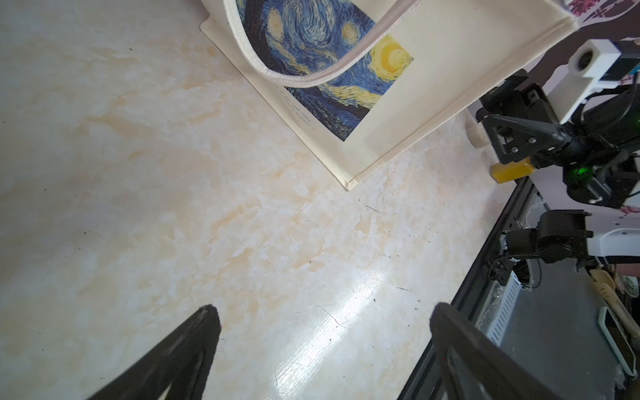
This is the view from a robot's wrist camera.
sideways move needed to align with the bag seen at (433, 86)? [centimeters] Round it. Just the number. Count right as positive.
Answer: +11
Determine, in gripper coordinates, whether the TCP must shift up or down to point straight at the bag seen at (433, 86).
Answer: up
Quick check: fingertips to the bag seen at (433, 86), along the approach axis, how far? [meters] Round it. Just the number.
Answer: 0.19
